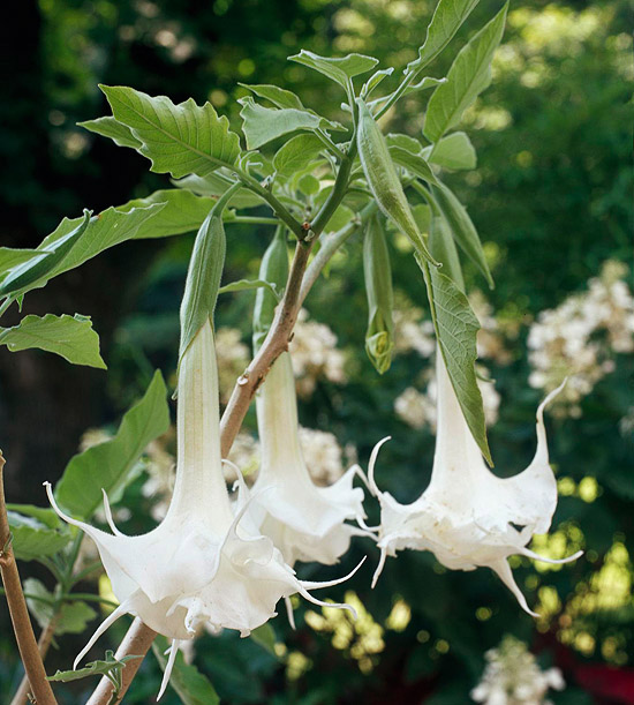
- What size is the green flower bud located at 386,179 along its longest edge (meters)? Leave out the unit.
= 0.101
- What does the green leaf located at 458,347 measure lengthwise (meters)? Leave out the unit.
= 0.124
- What would you say the width of the angel's trumpet flower located at 470,502 is (meters)? Leave out the unit.
= 0.137
- How do the angel's trumpet flower located at 470,502 and the green flower bud located at 386,179 compare, which is closer to the camera?
= green flower bud
- depth from camera for the green leaf located at 458,347
[meters] Leave out the unit.
= 0.691
